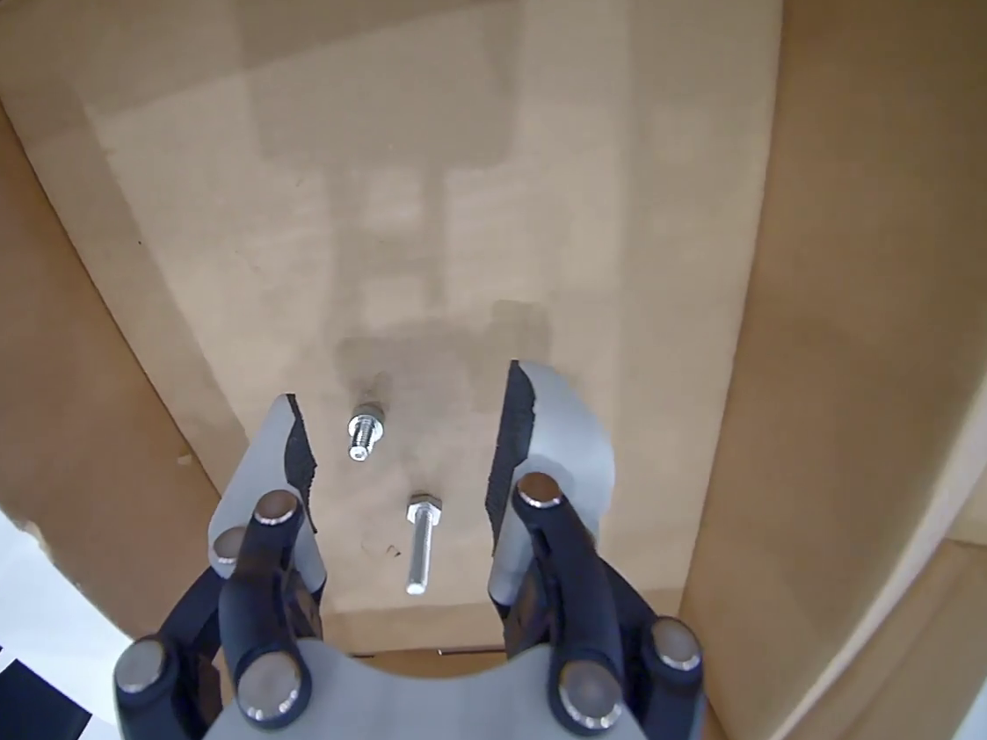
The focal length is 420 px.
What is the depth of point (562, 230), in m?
0.119
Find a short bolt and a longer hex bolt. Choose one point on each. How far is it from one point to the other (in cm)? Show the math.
Short bolt: at (364, 435), depth ~ 15.1 cm
Longer hex bolt: at (421, 544), depth ~ 16.5 cm
Offset in the image plane ~ 4.8 cm
Depth offset = 16.5 - 15.1 = 1.4 cm
Straight-line distance = sqrt(offset in the image plane**2 + depth offset**2) = sqrt(4.8**2 + 1.4**2) = 5.0 cm
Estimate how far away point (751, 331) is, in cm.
12.4
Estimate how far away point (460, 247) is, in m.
0.124
